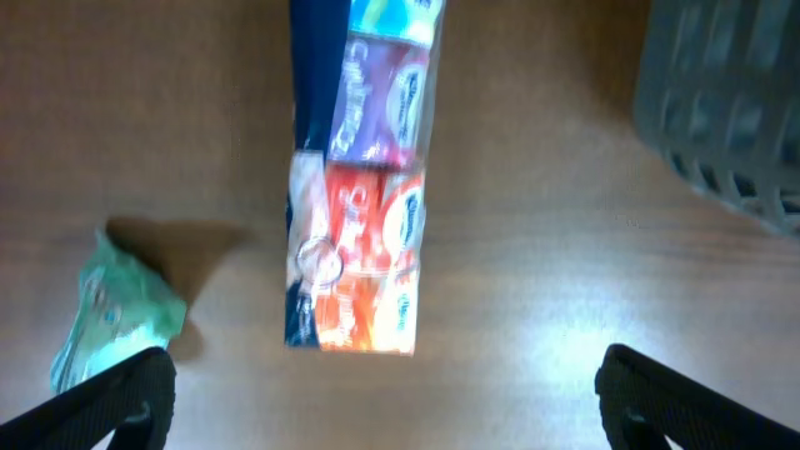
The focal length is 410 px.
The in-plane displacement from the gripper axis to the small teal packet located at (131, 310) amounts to 15 cm left and 7 cm down.
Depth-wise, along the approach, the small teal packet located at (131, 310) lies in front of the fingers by 11 cm.
